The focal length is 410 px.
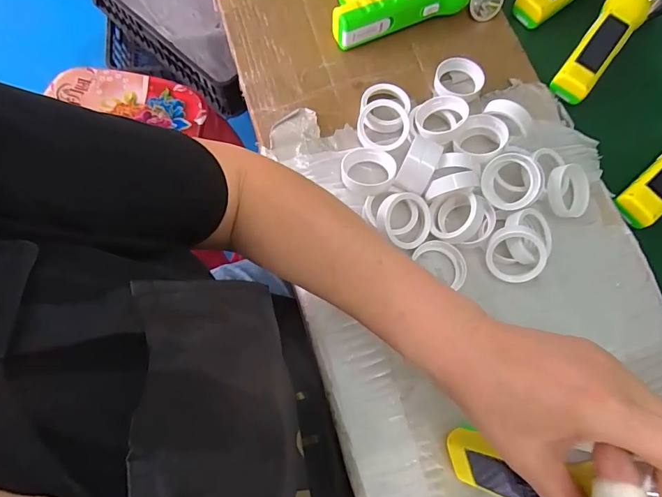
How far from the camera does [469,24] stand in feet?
1.553

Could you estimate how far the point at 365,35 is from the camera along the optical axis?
1.454ft

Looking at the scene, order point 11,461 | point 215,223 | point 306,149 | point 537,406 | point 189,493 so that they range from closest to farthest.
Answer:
1. point 11,461
2. point 189,493
3. point 537,406
4. point 215,223
5. point 306,149

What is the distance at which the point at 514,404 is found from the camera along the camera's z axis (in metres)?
0.212

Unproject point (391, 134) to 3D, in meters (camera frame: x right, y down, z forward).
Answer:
(0.065, -0.121, 0.433)

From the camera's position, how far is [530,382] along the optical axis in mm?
209

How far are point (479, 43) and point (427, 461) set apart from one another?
44.7 centimetres

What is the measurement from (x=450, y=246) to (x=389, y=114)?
5.97 inches

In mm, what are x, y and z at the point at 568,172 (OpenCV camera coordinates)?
(228, -73, 384)

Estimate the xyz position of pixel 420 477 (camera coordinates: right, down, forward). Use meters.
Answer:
(0.074, 0.188, 0.337)

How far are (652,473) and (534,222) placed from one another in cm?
23.1

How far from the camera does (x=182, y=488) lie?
16.3 cm

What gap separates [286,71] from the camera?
0.447 meters

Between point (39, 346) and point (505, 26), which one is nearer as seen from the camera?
point (39, 346)

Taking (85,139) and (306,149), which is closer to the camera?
(85,139)

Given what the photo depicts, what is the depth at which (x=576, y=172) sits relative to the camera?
0.381 meters

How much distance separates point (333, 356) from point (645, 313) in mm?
295

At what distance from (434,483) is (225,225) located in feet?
0.866

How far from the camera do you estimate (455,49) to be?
462mm

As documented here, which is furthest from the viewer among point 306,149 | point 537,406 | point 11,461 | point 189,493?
point 306,149

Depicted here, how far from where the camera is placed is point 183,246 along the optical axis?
25.6cm

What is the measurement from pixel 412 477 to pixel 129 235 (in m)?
0.285

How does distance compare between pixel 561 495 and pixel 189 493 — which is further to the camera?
pixel 561 495
